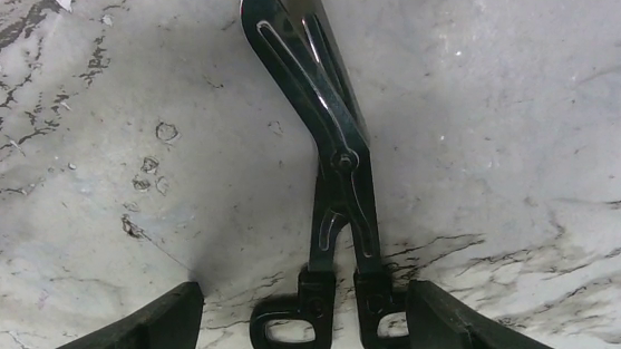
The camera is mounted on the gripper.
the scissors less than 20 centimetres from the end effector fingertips Yes
